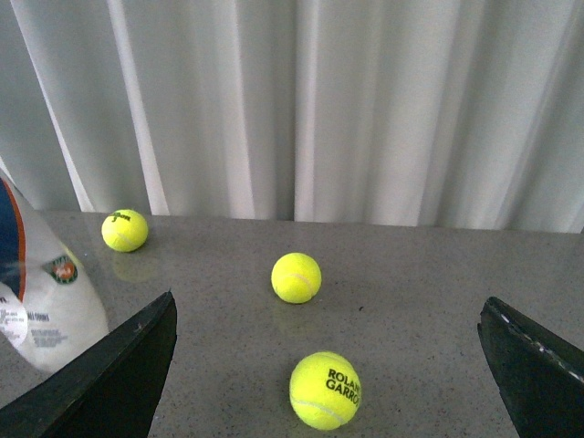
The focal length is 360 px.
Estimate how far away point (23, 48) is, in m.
0.569
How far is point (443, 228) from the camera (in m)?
0.675
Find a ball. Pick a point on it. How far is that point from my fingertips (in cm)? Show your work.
Where the fingertips would meet: pixel (320, 305), depth ≈ 10.0 cm
Ball: pixel (326, 390), depth ≈ 32.0 cm
Ahead = object depth - fingertip depth = 32.0 - 10.0 = 22.0 cm
Right of the fingertips ≈ 2.2 cm
Down from the fingertips ≈ 12.5 cm
Distance = √(ahead² + right² + down²) = √(22.0² + 2.2² + 12.5²) = 25.4 cm
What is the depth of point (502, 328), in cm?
8.8
